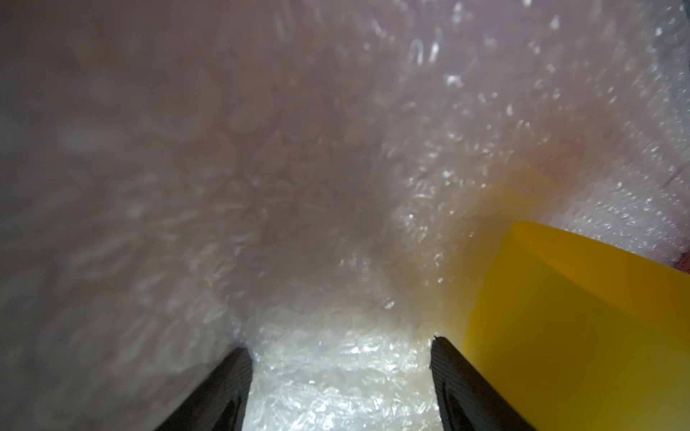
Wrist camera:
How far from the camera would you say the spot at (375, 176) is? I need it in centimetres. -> Roughly 7.7 cm from the viewpoint.
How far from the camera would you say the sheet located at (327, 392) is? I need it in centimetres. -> Roughly 10.7 cm from the viewpoint.
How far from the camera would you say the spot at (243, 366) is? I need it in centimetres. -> Roughly 8.5 cm from the viewpoint.
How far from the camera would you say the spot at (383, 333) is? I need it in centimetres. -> Roughly 10.7 cm from the viewpoint.
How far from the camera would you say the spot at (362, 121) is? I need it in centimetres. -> Roughly 7.0 cm from the viewpoint.
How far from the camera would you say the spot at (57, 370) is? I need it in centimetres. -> Roughly 7.2 cm from the viewpoint.
